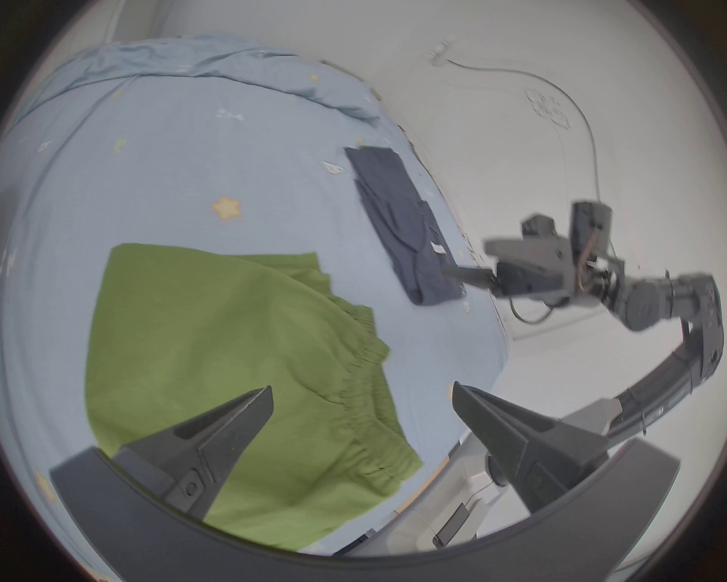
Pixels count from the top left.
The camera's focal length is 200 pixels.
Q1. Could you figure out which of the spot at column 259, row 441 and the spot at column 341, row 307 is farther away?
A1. spot at column 341, row 307

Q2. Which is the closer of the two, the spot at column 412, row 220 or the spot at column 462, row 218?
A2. spot at column 412, row 220

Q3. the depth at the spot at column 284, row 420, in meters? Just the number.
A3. 0.152

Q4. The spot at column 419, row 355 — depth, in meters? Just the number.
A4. 0.298

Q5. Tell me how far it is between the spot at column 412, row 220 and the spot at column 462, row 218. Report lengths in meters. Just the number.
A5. 0.412

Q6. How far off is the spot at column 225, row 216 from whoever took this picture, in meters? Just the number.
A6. 0.193

